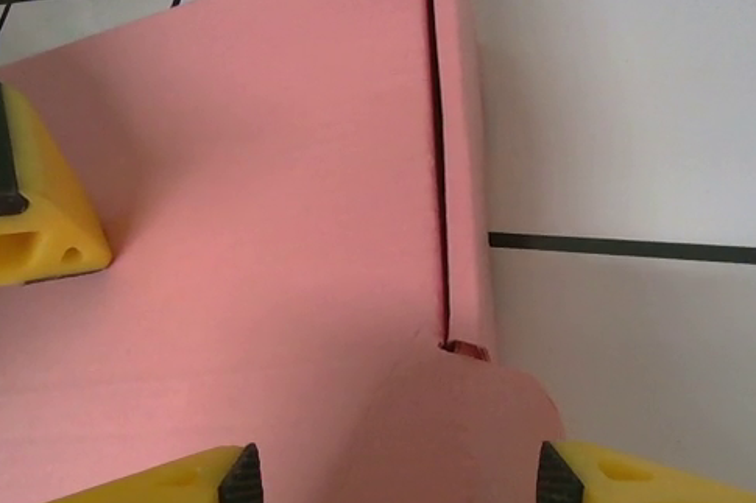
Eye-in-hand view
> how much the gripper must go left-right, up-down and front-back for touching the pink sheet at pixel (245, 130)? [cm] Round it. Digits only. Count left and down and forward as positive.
+3, -3, +7
